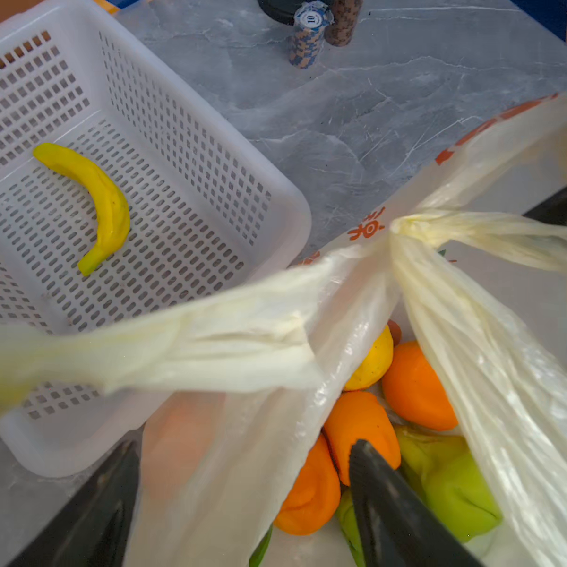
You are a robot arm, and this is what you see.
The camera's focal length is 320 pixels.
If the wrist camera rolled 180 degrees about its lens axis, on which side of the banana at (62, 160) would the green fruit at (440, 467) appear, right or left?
Left
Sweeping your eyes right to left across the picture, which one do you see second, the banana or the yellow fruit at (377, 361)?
The banana
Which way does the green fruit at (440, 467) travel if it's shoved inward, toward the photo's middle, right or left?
Left
